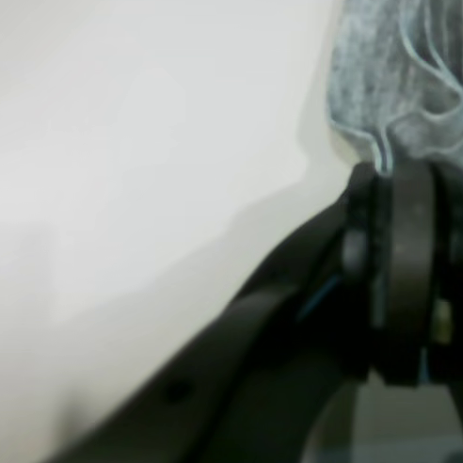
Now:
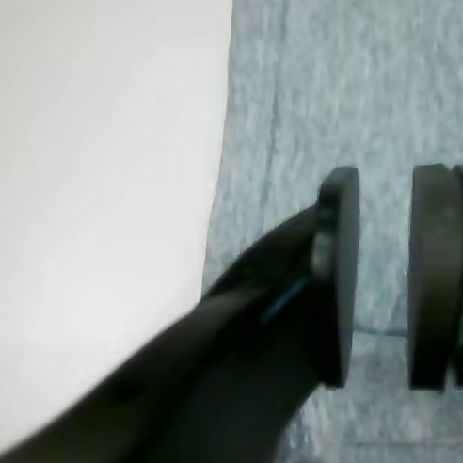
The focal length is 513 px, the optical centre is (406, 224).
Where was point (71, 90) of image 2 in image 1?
out of view
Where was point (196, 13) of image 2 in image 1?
out of view
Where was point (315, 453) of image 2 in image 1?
hidden
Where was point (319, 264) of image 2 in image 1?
on the gripper
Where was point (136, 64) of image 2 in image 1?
out of view
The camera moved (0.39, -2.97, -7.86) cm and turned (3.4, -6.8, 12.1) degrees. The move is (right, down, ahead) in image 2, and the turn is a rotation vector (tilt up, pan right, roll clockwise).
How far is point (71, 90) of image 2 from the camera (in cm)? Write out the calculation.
Same point in image 1: out of view, so can't triangulate
Estimated depth ≈ 18.7 cm
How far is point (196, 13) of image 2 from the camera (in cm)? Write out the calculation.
Same point in image 1: out of view, so can't triangulate
Estimated depth ≈ 19.3 cm
